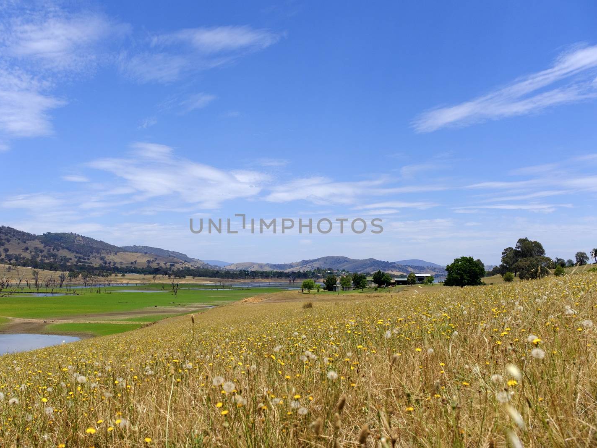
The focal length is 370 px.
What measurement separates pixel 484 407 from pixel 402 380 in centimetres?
111

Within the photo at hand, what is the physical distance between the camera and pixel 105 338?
32.6 metres

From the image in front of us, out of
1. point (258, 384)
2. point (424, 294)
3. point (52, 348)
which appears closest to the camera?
point (258, 384)

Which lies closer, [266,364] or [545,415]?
[545,415]

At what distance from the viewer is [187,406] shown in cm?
391

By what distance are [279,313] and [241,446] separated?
27.6 meters

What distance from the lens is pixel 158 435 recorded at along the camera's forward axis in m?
3.52

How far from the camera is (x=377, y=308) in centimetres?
1293

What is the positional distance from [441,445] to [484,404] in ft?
3.07

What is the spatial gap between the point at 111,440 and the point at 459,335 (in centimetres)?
521

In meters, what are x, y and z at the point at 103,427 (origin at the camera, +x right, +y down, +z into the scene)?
(-1.98, 2.07, 3.73)

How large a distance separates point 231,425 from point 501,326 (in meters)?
4.46

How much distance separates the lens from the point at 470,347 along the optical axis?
5.45 meters

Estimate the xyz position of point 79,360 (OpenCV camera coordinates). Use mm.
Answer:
(-5594, 3510, 9346)

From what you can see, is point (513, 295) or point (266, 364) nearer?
point (266, 364)

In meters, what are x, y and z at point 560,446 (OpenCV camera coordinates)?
(1.68, 1.43, 2.47)

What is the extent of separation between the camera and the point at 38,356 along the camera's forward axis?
1603 cm

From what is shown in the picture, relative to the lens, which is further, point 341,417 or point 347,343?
point 347,343

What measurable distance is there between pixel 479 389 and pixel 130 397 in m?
3.83

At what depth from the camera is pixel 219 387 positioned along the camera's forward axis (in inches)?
159

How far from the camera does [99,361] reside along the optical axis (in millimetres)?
8461

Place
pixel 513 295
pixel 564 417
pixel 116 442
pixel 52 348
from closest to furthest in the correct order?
pixel 564 417, pixel 116 442, pixel 513 295, pixel 52 348

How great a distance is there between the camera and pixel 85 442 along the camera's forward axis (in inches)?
143
